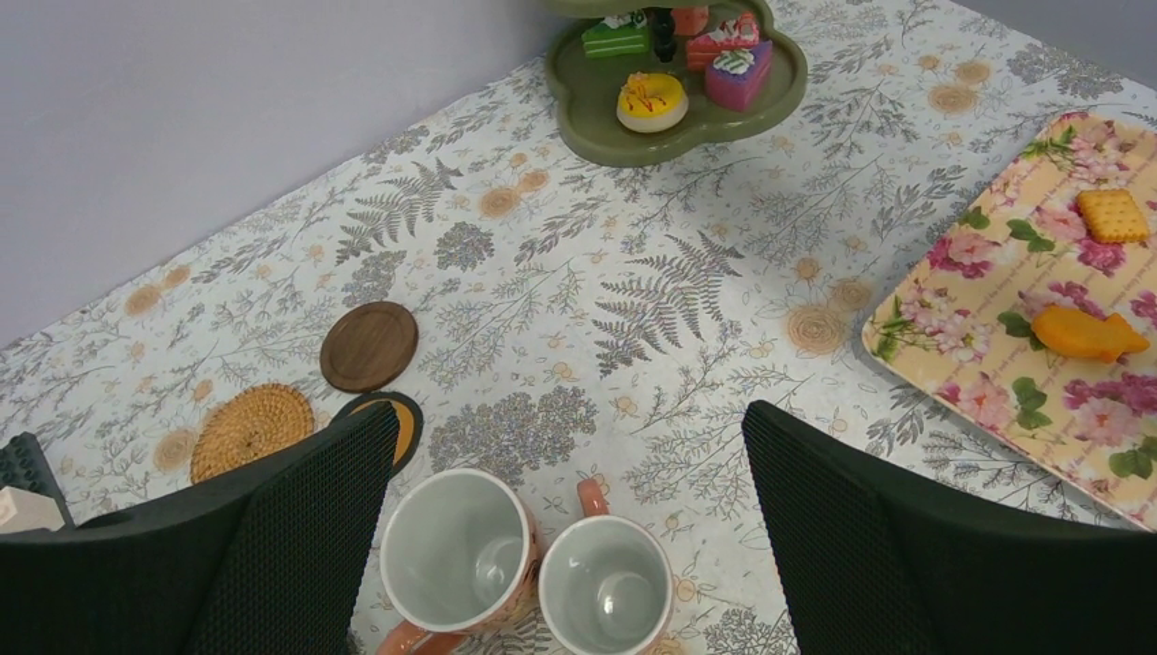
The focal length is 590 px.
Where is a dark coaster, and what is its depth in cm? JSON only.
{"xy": [371, 340], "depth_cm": 50.7}
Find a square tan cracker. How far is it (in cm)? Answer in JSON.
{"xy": [1115, 219], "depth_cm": 42.0}
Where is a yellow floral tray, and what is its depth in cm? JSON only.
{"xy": [1014, 262], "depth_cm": 42.8}
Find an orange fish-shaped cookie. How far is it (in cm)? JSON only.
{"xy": [1082, 337], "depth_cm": 37.1}
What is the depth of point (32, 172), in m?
0.512
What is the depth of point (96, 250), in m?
0.583
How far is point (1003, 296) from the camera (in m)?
0.416
